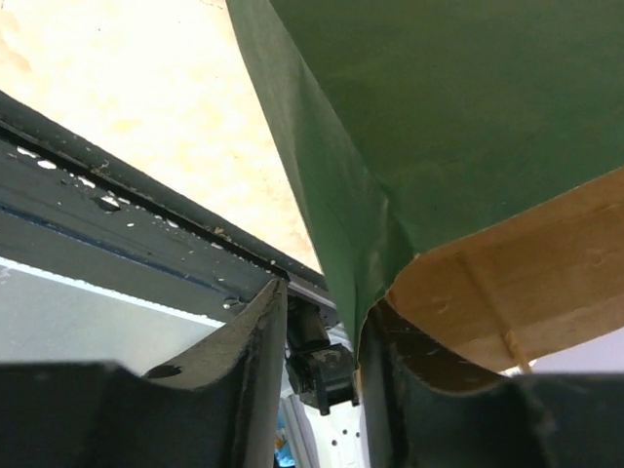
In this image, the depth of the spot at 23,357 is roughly 20.0 inches.
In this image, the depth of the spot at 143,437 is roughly 1.5 inches.
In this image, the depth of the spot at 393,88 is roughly 4.4 inches.
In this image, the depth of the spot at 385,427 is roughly 3.2 inches.
